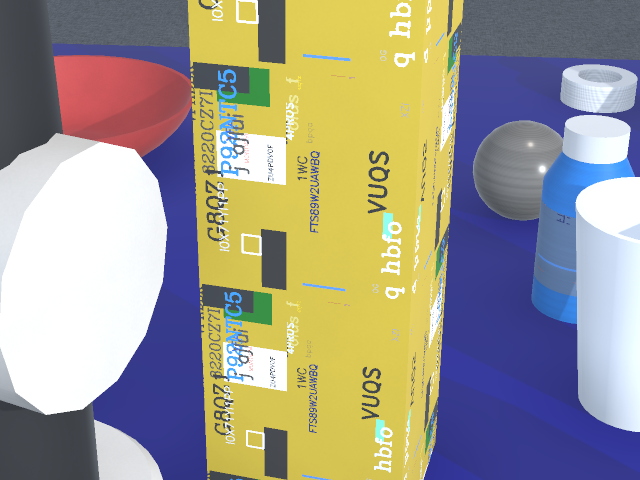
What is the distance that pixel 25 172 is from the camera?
315 mm

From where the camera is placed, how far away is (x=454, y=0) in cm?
38.2

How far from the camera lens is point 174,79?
783 millimetres

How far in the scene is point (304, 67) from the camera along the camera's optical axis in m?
0.350

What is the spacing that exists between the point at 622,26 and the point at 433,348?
3812 millimetres

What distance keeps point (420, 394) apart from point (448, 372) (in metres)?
0.111

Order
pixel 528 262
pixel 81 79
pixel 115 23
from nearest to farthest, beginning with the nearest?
1. pixel 528 262
2. pixel 81 79
3. pixel 115 23

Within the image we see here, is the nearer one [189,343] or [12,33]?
[12,33]

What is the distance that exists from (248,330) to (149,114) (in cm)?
41.7

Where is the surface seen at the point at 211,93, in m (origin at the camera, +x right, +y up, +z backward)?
(-0.033, 0.045, -0.362)

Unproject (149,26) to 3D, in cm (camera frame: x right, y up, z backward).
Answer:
(-57.8, 72.4, -398.6)

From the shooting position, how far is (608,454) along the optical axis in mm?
477

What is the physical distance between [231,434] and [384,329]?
0.075 metres

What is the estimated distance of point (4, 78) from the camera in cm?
30.8

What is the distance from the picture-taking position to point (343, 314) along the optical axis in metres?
0.383

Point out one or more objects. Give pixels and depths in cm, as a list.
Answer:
- ball [515,167]: 64.3 cm

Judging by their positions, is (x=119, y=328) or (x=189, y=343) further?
(x=189, y=343)

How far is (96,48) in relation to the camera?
38.13 inches
